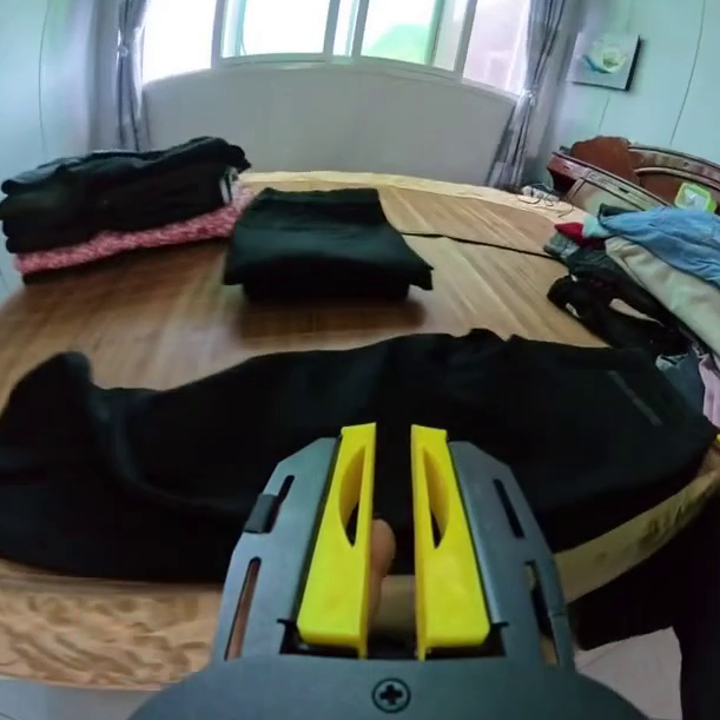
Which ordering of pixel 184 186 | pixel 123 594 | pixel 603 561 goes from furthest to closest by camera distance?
pixel 184 186
pixel 603 561
pixel 123 594

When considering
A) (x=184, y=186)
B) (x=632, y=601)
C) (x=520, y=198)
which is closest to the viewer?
(x=632, y=601)

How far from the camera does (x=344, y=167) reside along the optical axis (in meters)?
3.293

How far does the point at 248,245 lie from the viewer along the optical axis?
2.428 feet

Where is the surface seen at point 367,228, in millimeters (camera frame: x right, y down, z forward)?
(15, -375, 924)

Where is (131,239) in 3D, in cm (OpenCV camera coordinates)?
(-75.3, -43.5, 95.2)

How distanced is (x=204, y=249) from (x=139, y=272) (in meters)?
0.222

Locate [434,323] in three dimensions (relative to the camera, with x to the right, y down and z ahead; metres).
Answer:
(0.172, -0.089, 0.774)

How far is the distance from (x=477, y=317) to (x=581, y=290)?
1.524 feet

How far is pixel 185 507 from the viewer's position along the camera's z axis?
351mm

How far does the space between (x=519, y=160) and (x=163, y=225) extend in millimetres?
3864

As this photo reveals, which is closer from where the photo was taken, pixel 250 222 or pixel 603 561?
pixel 603 561

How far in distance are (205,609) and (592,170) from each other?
3780 millimetres

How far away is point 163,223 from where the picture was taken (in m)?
0.959

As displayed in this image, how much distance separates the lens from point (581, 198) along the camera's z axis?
2.520 metres

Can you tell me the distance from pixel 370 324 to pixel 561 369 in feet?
1.343

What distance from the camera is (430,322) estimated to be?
0.776 metres

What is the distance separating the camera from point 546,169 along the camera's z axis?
3.096 meters

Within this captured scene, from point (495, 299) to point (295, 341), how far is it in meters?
0.589

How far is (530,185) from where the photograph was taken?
309.8 centimetres

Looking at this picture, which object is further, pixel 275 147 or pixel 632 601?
pixel 275 147

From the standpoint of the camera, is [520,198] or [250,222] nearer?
[250,222]

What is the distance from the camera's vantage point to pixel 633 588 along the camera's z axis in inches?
23.04
